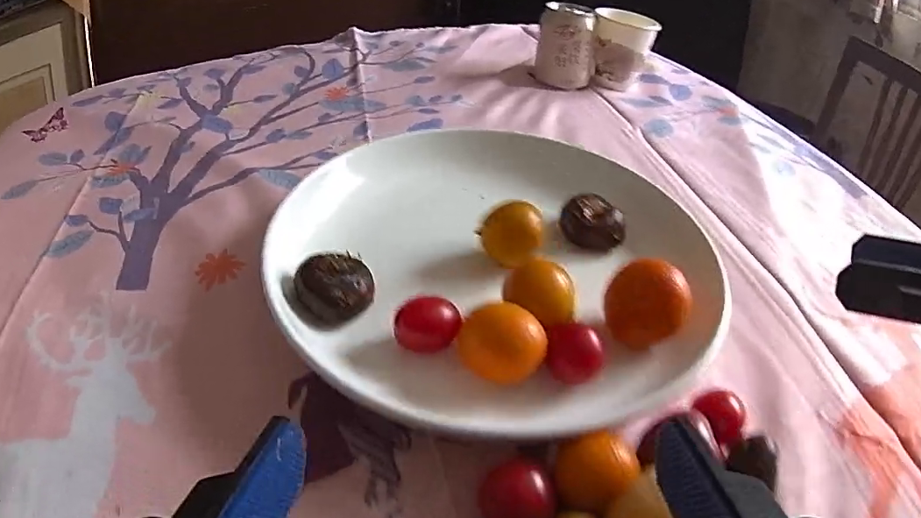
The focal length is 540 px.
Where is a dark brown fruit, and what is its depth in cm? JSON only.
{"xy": [334, 279], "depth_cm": 25.7}
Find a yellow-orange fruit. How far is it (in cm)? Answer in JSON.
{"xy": [511, 232], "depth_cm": 30.7}
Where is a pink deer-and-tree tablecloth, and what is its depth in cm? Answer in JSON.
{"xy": [49, 366], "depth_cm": 22.8}
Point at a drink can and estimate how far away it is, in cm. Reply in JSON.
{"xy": [566, 44], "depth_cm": 53.0}
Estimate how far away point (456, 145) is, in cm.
38.1
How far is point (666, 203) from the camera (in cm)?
34.0
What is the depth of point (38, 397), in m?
0.212
